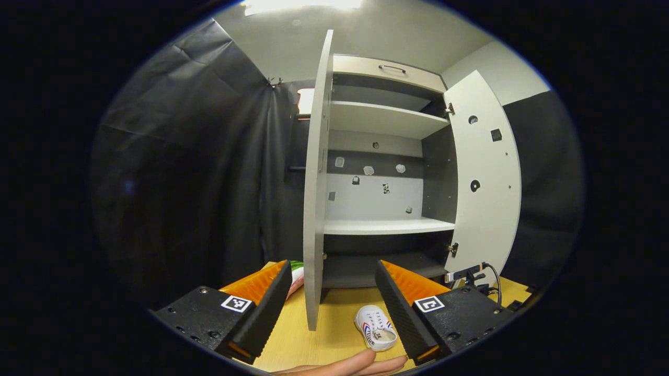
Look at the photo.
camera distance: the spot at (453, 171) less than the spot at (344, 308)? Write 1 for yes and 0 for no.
0

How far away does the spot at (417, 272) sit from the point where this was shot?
45 cm

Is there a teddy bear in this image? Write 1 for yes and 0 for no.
0

